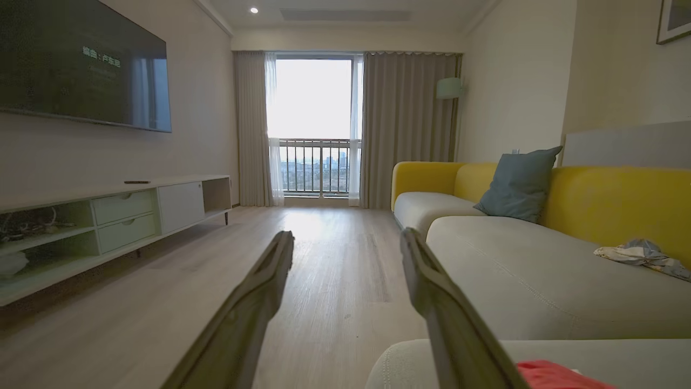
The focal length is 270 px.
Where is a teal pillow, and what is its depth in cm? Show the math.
Location: (514, 199)
Opposite edges: (495, 171), (549, 188)
Size in pixels = √((549 − 495)² + (188 − 171)²) = 57 px
Actual size ≈ 32.9 cm
Depth = focal length × actual size / size in pixels = 270 × 32.9 / 57 = 155.8 cm
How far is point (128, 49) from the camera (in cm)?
158.9
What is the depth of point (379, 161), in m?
3.44
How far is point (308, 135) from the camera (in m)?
3.50
